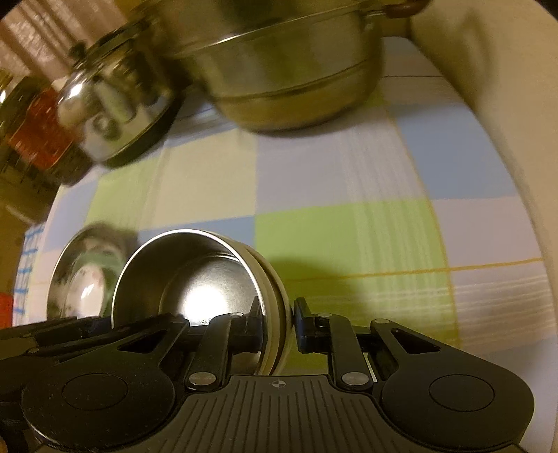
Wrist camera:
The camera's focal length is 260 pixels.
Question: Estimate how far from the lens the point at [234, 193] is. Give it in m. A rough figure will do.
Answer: Roughly 0.29 meters from the viewpoint.

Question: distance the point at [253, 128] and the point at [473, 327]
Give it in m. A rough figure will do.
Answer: That's roughly 0.31 meters.

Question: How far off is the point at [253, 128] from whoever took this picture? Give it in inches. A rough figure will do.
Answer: It's about 12 inches away.

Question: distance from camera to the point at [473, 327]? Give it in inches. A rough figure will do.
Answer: Close to 6 inches.

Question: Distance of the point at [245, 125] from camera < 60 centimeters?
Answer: yes

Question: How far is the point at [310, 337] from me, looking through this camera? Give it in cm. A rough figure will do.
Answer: Looks like 9 centimeters.

